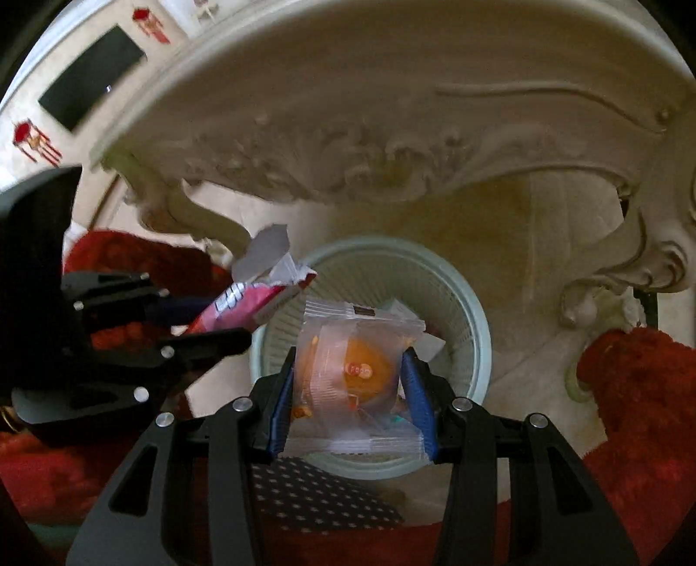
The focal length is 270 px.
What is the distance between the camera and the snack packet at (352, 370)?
Approximately 9.9 centimeters.
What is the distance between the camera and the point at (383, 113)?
Approximately 12.8 centimeters.
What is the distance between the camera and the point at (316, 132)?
Approximately 15.1 centimeters.
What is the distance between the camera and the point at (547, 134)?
Approximately 11.0 centimeters.
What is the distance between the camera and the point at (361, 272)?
Approximately 31.0 centimeters.
